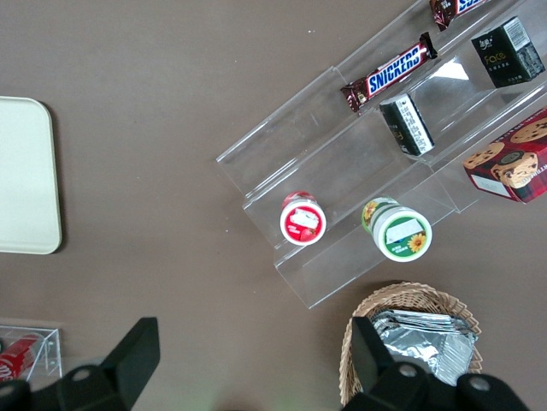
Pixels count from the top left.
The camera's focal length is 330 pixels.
In this image, the depth of the point at (296, 217) is roughly 39.2 centimetres.
Along the camera's viewing axis, the green gum located at (401, 232) is 33.1 centimetres out.
In camera coordinates, the point at (233, 306) has a depth of 60.6 centimetres.
